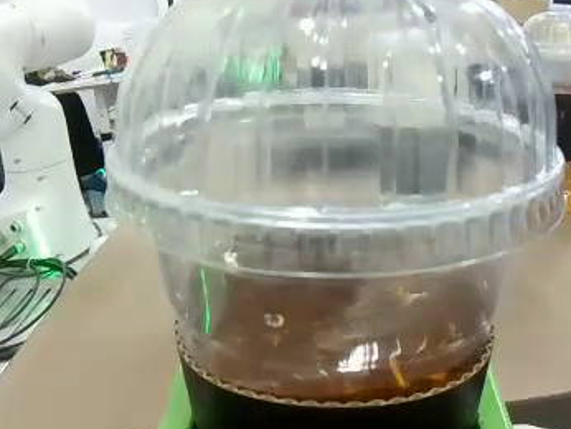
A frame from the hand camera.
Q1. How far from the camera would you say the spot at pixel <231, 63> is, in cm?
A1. ~9.3 cm

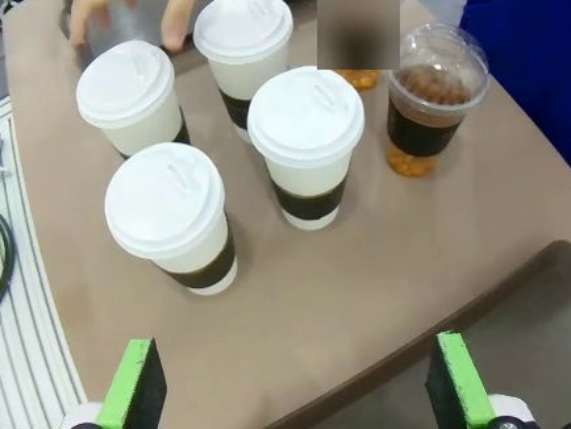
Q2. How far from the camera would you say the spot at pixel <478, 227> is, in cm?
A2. ~47.8 cm

